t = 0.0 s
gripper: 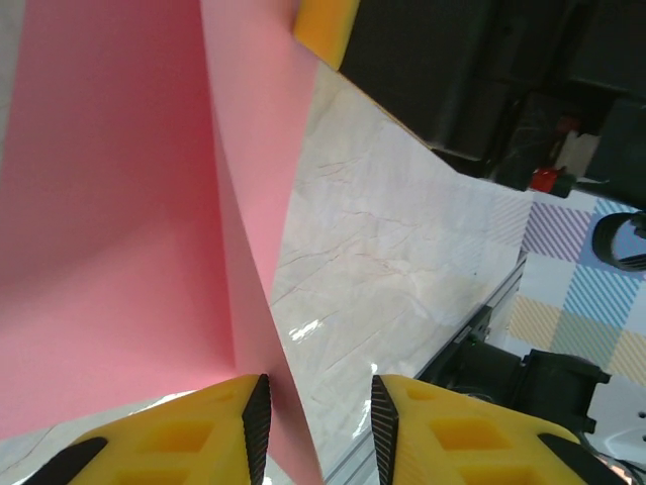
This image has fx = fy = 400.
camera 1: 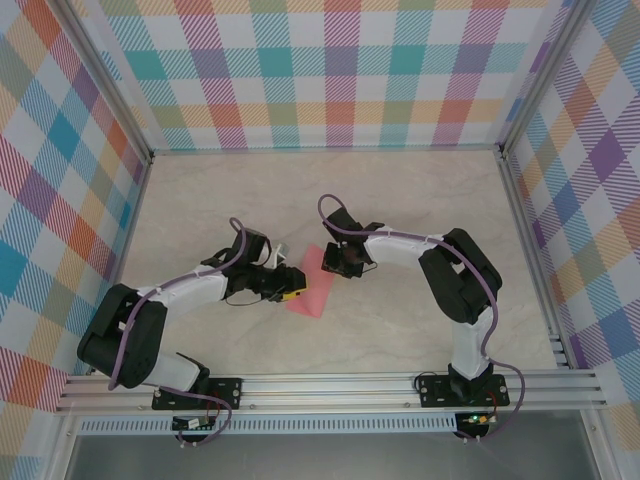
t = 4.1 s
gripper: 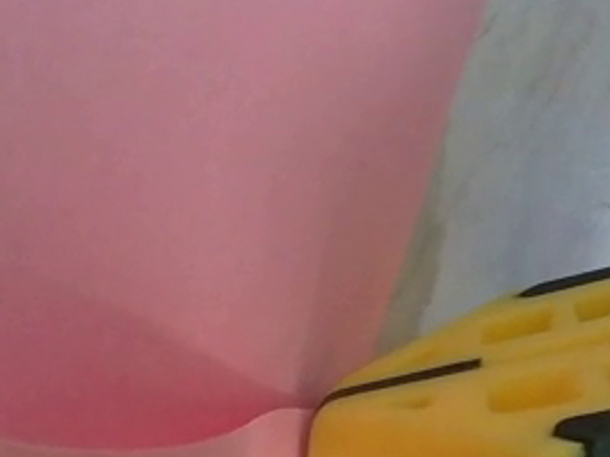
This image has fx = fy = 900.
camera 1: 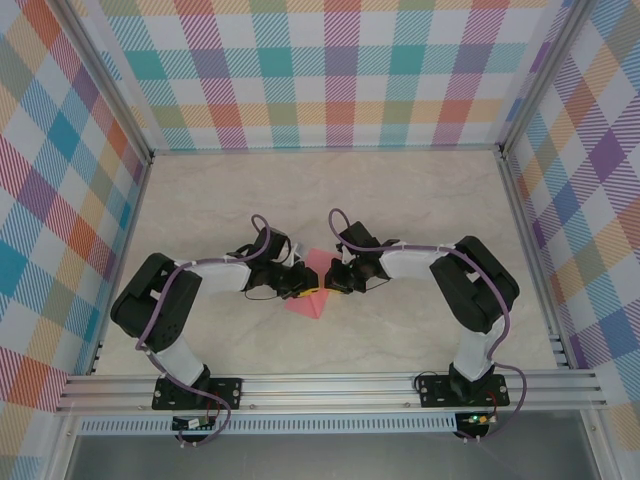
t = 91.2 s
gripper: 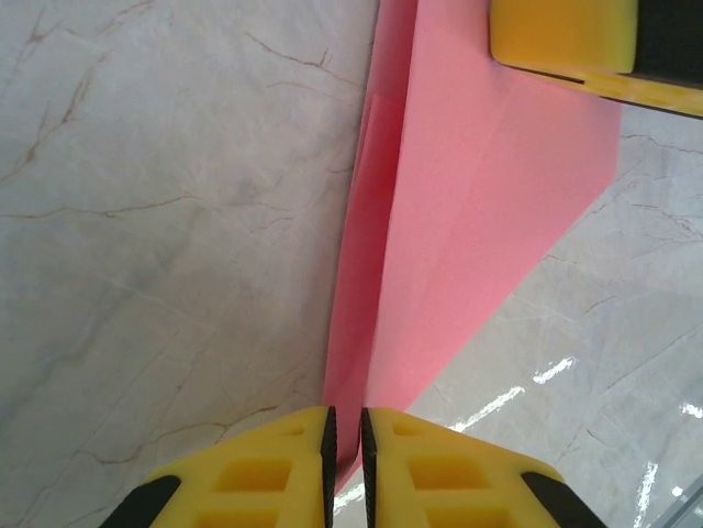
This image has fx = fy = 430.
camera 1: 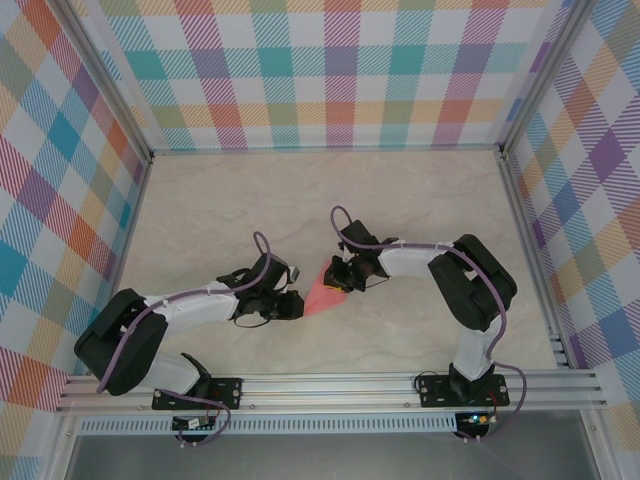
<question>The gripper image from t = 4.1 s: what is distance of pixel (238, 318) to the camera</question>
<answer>4.1 in</answer>
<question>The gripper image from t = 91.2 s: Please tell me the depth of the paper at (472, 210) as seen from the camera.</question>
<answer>4.6 in</answer>
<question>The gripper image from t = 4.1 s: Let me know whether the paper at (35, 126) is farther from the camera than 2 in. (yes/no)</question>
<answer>yes</answer>
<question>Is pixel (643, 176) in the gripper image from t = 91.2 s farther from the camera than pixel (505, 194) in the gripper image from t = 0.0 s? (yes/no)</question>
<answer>no</answer>
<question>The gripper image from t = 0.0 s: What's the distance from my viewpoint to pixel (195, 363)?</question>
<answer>5.9 in</answer>
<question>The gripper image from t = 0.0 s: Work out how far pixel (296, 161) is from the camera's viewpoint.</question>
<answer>6.5 in</answer>
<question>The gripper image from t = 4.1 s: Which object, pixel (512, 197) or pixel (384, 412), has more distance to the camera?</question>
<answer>pixel (512, 197)</answer>
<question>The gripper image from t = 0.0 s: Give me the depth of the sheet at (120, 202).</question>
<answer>4.4 in</answer>
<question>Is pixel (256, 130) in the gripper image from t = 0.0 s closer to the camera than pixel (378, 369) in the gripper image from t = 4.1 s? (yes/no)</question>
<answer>no</answer>
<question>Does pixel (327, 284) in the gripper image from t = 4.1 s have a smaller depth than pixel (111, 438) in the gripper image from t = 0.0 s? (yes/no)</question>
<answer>no</answer>
